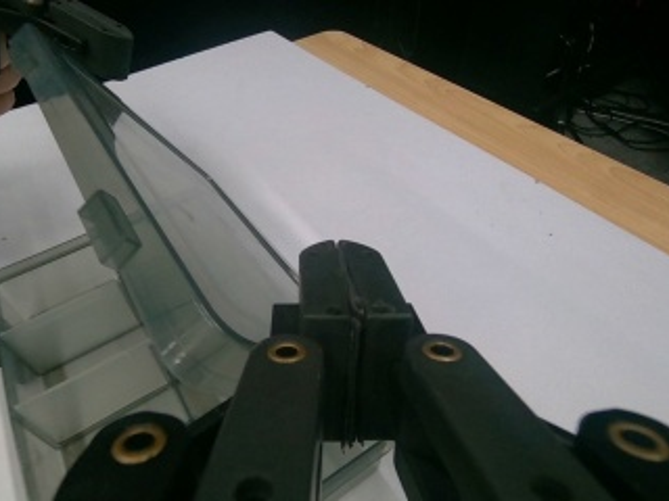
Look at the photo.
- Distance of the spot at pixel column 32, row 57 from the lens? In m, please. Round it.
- Approximately 0.18 meters.
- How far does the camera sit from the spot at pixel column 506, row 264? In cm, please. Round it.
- Approximately 29 centimeters.
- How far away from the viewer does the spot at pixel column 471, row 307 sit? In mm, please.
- Approximately 271 millimeters.
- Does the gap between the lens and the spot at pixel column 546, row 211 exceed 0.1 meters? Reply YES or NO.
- YES.
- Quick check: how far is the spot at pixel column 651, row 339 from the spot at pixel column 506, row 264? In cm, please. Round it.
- Approximately 8 centimeters.
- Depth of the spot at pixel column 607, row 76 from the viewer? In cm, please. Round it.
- Approximately 175 centimeters.
